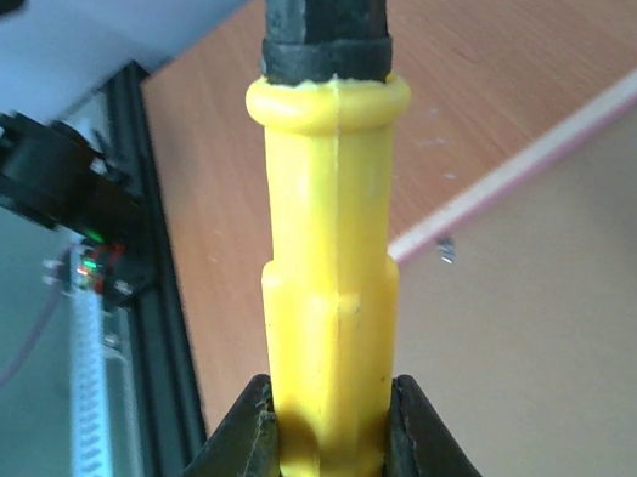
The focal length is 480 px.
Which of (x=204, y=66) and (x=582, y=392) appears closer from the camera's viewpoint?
(x=582, y=392)

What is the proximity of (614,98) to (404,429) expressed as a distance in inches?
13.02

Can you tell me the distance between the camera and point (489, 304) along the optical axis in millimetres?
300

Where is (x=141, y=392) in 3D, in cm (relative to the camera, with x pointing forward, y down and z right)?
(40.5, 13.1, -15.0)

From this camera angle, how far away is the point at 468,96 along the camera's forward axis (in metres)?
0.377

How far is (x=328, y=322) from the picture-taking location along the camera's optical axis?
0.201 feet

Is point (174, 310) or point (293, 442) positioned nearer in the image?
point (293, 442)

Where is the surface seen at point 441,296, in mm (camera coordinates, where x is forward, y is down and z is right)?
(317, 39, 82)

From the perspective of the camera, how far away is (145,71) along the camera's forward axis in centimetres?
70.2

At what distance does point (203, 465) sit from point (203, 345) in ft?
1.163

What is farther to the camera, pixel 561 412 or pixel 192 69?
pixel 192 69

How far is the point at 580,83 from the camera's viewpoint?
0.335 meters

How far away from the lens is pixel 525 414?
0.264 m

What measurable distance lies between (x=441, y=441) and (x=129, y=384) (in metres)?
0.406

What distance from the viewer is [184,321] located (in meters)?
0.426

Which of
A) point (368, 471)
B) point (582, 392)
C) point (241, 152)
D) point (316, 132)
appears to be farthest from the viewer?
point (241, 152)

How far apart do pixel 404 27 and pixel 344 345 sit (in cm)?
44.9

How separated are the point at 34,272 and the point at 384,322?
61.7 cm

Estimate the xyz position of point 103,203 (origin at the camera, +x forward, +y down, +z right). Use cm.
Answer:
(46.1, -3.4, -20.8)

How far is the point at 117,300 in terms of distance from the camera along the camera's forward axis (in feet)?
1.519

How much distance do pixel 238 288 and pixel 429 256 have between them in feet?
0.545

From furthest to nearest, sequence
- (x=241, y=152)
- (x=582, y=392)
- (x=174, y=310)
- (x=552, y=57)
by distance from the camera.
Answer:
(x=241, y=152), (x=174, y=310), (x=552, y=57), (x=582, y=392)

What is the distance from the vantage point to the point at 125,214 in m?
0.482
